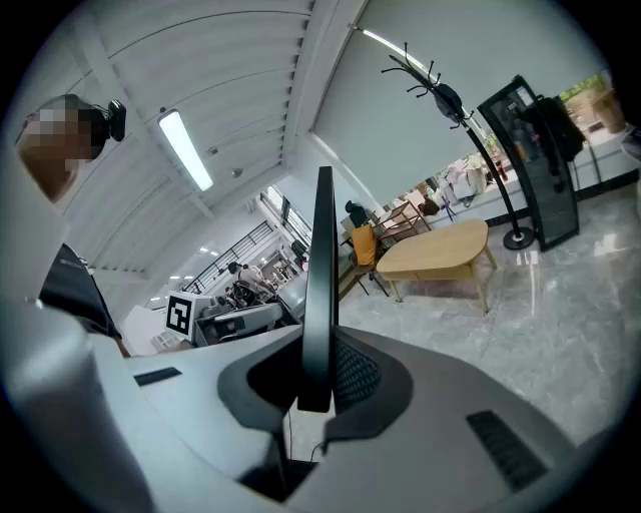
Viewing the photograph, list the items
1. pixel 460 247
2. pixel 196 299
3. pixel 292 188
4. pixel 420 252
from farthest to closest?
pixel 292 188 → pixel 420 252 → pixel 460 247 → pixel 196 299

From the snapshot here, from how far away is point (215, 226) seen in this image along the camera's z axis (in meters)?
2.512

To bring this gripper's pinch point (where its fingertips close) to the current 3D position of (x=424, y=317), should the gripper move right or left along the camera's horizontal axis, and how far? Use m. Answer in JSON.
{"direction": "right", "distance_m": 0.863}

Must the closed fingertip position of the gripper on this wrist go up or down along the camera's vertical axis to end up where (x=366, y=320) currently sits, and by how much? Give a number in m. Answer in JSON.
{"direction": "down", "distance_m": 0.683}

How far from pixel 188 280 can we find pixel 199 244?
1.262m

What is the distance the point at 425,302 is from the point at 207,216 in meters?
3.472

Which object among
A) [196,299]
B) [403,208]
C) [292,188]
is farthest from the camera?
[292,188]

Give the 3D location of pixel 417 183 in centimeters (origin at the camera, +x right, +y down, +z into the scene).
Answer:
(123.5, -91.5, 166.2)

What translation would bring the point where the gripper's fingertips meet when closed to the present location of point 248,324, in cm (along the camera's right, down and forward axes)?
(-9.7, 4.7, 8.9)

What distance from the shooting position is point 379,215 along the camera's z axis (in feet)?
7.651

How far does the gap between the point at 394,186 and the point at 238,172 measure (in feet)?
7.462

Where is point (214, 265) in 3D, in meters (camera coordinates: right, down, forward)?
(-2.549, 0.245, 3.198)

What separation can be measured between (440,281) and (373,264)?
29.96 inches

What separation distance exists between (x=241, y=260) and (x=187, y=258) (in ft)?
4.030

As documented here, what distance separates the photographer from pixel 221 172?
6.763 ft

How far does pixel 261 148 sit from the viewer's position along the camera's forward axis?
2292mm

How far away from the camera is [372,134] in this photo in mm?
1623

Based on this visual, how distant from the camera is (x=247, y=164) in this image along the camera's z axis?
2390 mm

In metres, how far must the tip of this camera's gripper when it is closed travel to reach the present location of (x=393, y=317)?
1.529

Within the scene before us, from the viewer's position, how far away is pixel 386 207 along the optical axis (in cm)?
240.9

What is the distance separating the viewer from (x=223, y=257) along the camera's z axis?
10.674ft

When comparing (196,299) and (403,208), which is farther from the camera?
(403,208)

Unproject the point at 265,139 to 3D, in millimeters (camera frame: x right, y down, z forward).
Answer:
(-950, -1976, 2153)

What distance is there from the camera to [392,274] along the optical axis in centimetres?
122.0

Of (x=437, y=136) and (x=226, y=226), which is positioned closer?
(x=437, y=136)

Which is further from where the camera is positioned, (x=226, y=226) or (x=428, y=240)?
(x=226, y=226)

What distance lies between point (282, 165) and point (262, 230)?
163.2 centimetres
